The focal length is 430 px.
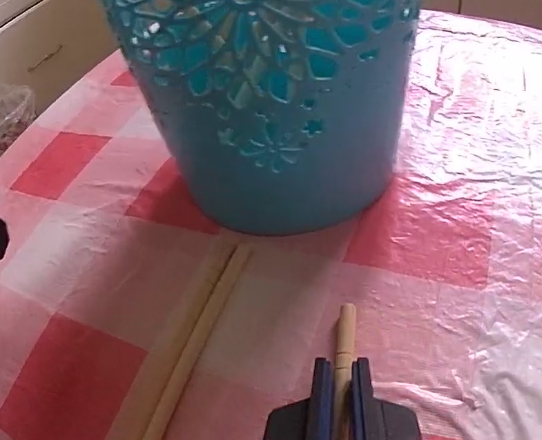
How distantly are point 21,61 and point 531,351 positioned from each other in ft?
4.462

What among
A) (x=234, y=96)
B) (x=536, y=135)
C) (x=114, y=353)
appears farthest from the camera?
(x=536, y=135)

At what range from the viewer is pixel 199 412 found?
0.411 feet

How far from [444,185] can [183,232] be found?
0.382 feet

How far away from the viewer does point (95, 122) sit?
271 mm

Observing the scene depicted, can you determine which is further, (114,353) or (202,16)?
(114,353)

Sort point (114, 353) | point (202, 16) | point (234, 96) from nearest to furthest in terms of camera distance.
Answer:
point (202, 16) < point (234, 96) < point (114, 353)

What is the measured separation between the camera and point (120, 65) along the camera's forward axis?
1.061 ft

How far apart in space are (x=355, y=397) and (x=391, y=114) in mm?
101

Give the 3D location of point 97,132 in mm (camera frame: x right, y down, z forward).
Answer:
(-115, -59, 261)

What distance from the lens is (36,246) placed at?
0.197m

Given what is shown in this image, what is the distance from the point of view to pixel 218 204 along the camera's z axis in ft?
0.557

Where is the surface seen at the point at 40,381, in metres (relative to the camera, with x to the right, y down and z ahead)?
(-0.094, 0.059, 0.142)

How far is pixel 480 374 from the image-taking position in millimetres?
115

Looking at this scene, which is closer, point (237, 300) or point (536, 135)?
point (237, 300)

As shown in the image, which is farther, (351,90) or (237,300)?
(237,300)

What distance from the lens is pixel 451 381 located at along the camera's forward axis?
4.58 inches

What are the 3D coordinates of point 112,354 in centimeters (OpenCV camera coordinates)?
(-6.1, 4.8, 14.6)

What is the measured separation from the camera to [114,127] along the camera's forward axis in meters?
0.261

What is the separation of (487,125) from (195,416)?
196 mm

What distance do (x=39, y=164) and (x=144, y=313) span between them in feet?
0.522

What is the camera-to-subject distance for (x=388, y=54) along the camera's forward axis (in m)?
0.124
